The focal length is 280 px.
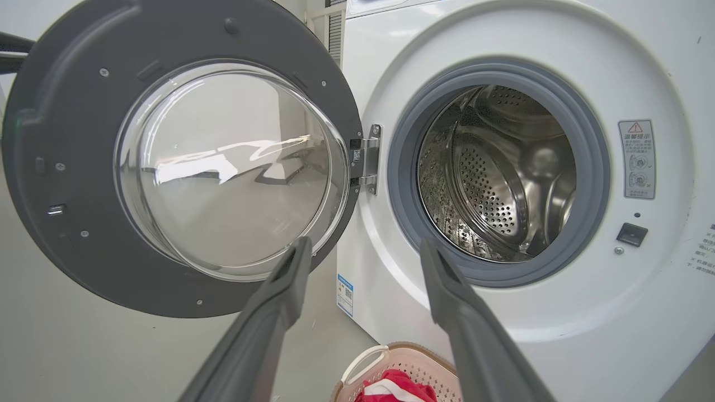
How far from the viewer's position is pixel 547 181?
2.179ft

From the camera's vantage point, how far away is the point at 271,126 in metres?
0.43

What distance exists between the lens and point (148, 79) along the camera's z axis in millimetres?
350

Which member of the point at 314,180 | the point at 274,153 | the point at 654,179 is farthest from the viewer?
the point at 314,180

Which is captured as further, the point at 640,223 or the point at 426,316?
the point at 426,316

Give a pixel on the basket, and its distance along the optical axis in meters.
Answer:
[363,360], 0.480 meters

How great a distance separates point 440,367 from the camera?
49.9 centimetres

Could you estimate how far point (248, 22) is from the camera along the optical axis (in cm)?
38.7

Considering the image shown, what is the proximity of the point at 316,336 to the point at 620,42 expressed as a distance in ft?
2.59

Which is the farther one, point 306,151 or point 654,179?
point 306,151

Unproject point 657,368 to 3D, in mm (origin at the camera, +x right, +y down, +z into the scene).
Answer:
(336, 186, 274)

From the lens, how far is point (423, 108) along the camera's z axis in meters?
0.47

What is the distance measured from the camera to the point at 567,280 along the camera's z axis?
35.1cm

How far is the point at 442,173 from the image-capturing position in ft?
2.75

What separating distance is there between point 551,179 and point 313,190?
0.57 m

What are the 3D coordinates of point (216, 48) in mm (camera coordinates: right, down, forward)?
(-190, -203, 377)

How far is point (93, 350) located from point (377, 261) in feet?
2.49

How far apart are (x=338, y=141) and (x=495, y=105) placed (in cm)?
46.3
